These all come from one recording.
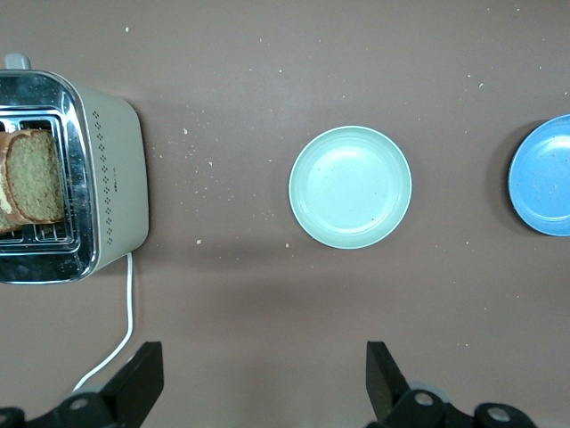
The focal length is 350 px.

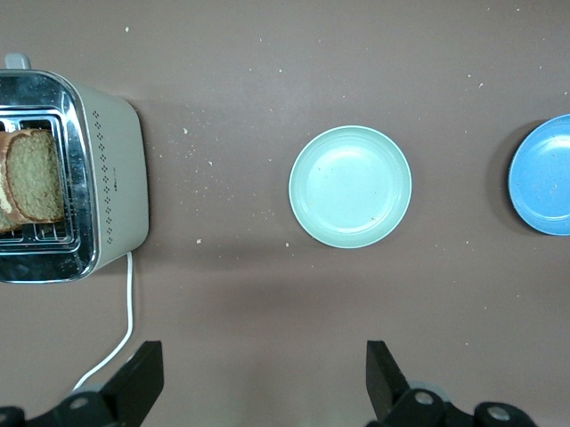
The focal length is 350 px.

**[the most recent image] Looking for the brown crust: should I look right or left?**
left

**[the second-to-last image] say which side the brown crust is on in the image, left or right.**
left

